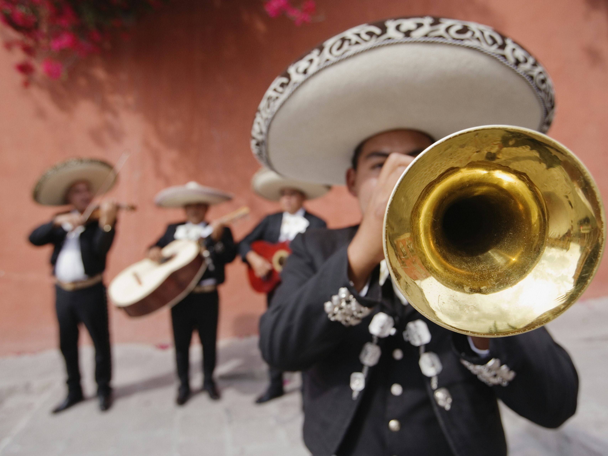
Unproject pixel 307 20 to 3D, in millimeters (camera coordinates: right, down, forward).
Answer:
(40, -2386, 4170)

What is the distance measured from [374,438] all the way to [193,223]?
3234 mm

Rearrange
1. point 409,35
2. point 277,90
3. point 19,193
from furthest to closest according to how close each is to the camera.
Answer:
point 19,193 > point 277,90 > point 409,35

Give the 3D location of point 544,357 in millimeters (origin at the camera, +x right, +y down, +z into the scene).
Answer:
(705, 379, 1033)

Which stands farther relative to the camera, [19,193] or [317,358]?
[19,193]

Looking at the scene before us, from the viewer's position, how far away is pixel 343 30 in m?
4.79

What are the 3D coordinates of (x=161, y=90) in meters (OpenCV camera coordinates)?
(-1.82, -1.76, 4.72)

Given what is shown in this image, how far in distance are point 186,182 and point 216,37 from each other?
1.89 m

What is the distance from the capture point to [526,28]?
4514mm

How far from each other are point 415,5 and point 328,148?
159 inches

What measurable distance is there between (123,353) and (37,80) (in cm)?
352

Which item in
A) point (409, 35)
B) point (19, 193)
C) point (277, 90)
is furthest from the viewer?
point (19, 193)

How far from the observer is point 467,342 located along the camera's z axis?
3.36 feet

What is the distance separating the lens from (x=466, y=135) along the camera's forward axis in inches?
30.0

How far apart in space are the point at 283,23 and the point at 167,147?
7.06 ft

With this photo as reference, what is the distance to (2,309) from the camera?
4.67 metres

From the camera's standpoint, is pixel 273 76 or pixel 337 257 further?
pixel 273 76

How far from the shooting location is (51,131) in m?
4.64

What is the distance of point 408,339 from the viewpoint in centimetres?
117

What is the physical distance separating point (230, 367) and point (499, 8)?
554 centimetres

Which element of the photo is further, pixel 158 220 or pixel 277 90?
pixel 158 220

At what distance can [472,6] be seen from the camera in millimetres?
4463

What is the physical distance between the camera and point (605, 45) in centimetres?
454
